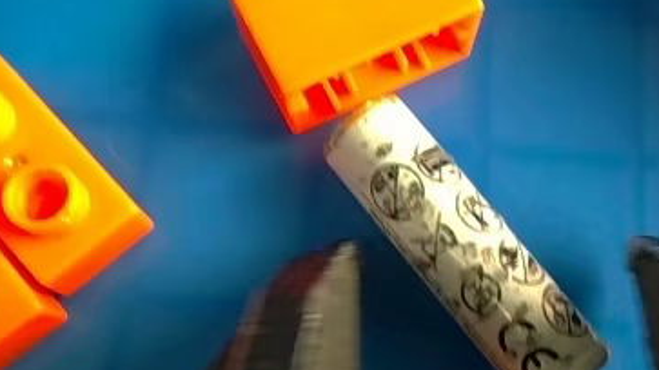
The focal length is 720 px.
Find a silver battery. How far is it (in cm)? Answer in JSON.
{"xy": [393, 165], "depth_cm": 10.4}
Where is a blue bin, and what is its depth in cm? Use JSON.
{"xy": [603, 113], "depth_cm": 12.4}
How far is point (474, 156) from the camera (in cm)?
12.0
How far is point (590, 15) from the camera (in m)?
0.128
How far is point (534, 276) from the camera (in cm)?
10.3
